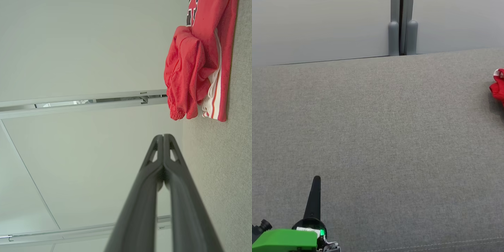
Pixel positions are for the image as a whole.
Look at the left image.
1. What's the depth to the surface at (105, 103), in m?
Somewhere near 0.818 m.
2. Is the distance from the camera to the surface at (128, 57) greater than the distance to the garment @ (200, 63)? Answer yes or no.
Yes
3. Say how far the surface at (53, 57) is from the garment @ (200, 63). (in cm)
Somewhere around 66.1 cm.
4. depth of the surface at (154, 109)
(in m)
Looks like 0.818 m.
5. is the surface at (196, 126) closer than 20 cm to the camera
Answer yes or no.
No
